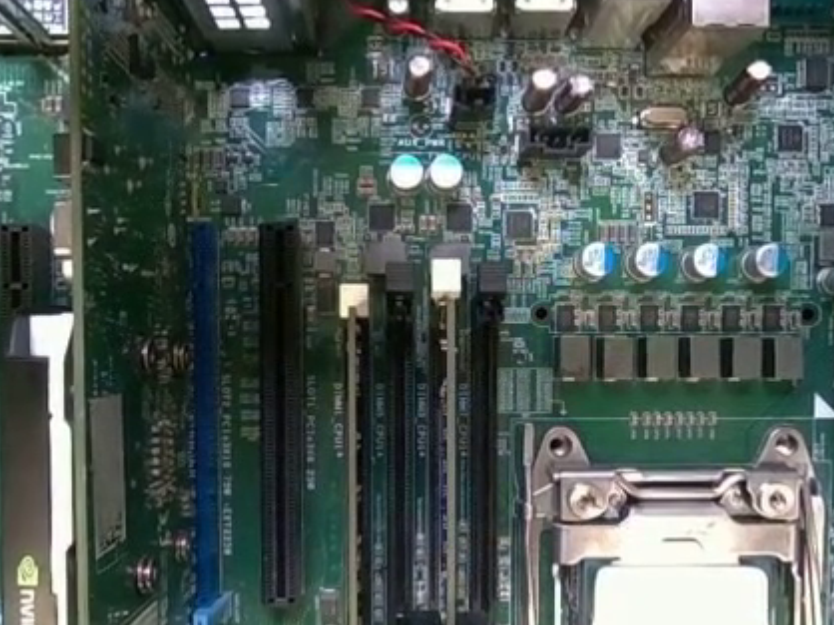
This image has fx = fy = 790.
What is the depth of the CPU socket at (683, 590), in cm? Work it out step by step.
Actual span ≈ 7.4 cm
Endpoints: (525, 590), (827, 590)
Span in the image = 827 - 525 = 302 px
Distance = focal length × actual span / span in the image = 790 × 7.4 / 302 = 19.4 cm
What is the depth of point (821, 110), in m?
0.191
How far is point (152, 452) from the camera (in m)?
0.153
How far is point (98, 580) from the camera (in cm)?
12.7
